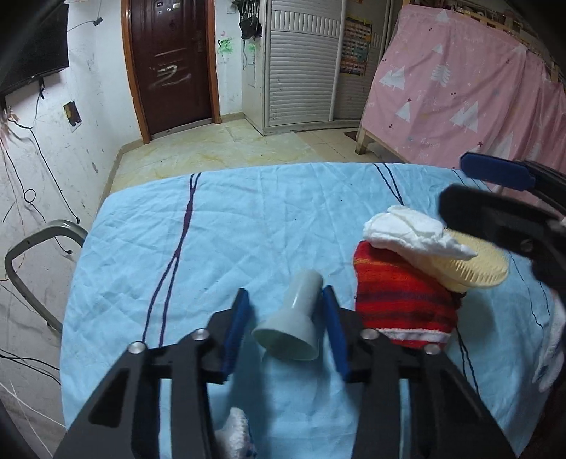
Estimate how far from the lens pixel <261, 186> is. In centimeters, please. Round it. around 20 centimeters
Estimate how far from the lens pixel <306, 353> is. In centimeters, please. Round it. around 9 centimeters
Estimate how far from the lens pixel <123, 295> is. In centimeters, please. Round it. around 12 centimeters
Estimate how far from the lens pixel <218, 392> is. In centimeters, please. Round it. around 9 centimeters
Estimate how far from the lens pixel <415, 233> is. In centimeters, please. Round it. around 11 centimeters
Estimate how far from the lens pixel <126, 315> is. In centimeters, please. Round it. around 11 centimeters
